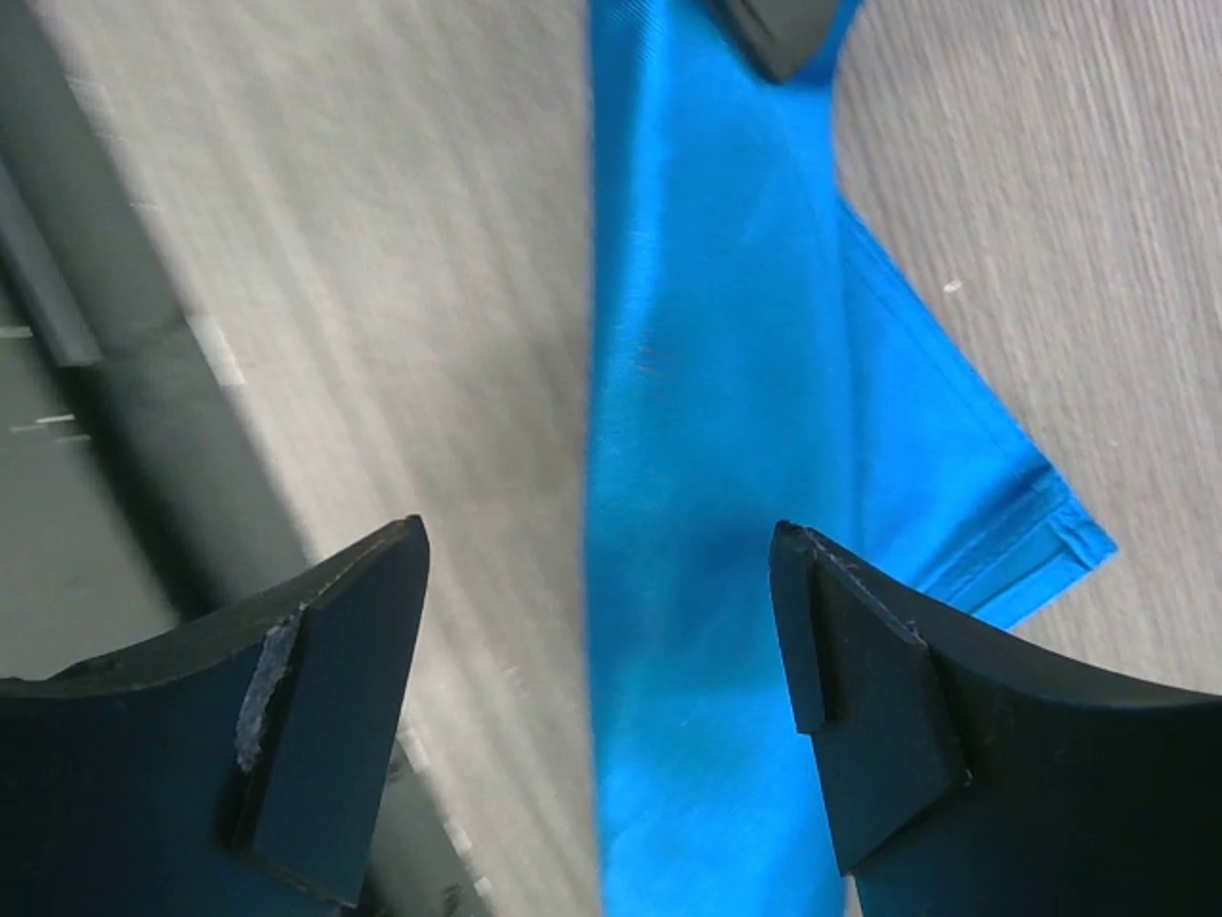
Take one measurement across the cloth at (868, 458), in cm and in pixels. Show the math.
Physical size ≈ 11.6 cm
Edge pixels: (589, 458), (1045, 458)
Apparent size = 1045 − 589 = 456 px
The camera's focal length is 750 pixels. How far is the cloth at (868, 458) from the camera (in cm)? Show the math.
Distance from the camera = focal length × physical size ÷ apparent size = 750 × 11.6 ÷ 456 = 19.1 cm
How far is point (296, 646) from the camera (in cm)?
9.1
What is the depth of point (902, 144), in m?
0.176
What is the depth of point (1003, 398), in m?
0.188
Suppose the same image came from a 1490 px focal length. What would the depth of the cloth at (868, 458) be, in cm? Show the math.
Distance from the camera = focal length × physical size ÷ apparent size = 1490 × 11.6 ÷ 456 = 37.9 cm
